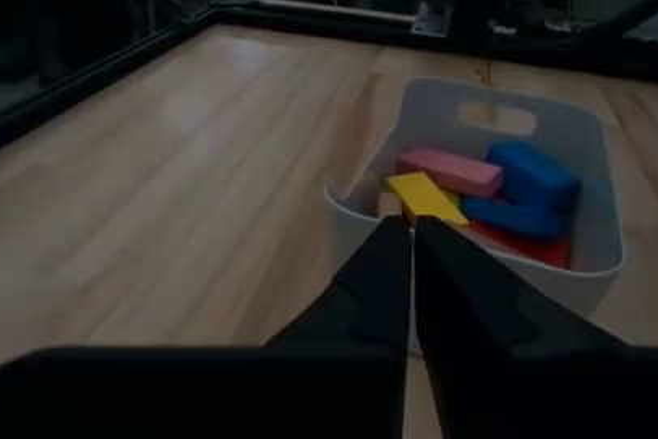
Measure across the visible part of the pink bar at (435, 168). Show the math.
Real size ≈ 7.1 cm
Opposite edges: (399, 159), (499, 184)
Size in pixels = √((499 - 399)² + (184 - 159)²) = 103 px
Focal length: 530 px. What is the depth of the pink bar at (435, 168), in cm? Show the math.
Distance from the camera = focal length × real size / size in pixels = 530 × 7.1 / 103 = 36.5 cm
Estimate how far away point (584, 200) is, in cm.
33.7
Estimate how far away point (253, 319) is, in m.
0.28
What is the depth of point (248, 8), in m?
0.79
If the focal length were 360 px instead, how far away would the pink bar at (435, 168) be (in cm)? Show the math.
Distance from the camera = focal length × real size / size in pixels = 360 × 7.1 / 103 = 24.8 cm
